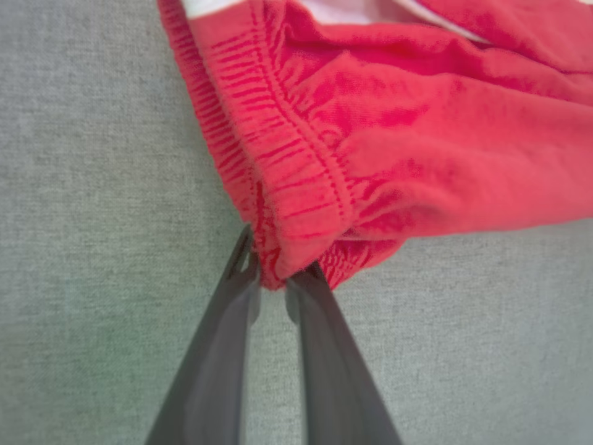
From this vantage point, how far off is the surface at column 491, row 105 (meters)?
The camera is 0.129 m from the surface at column 491, row 105.
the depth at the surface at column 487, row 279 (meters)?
0.156 m, roughly.
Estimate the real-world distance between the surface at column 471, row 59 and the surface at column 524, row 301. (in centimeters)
About 12.5 cm apart.
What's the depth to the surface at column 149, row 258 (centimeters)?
Roughly 9.9 cm.
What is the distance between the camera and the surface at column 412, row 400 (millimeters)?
It's 149 mm away.
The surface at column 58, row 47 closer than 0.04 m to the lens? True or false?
false
